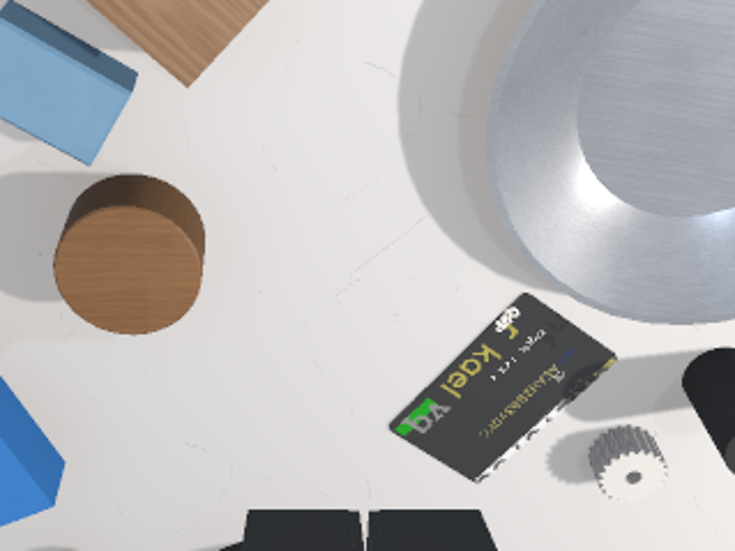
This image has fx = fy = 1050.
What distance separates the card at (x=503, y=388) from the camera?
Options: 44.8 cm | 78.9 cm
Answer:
44.8 cm
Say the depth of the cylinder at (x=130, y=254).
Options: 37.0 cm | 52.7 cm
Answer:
37.0 cm
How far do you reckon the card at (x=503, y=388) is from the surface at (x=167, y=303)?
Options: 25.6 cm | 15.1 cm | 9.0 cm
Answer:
15.1 cm
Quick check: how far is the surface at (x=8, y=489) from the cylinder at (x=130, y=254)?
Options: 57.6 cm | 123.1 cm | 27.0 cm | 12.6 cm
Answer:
12.6 cm
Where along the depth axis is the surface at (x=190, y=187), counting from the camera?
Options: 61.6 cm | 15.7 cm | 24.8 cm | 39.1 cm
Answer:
39.1 cm
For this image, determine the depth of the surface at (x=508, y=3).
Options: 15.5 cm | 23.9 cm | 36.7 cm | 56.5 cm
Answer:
36.7 cm
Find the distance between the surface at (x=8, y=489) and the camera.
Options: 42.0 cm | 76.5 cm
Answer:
42.0 cm
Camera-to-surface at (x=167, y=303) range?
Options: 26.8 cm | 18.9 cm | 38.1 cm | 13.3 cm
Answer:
38.1 cm
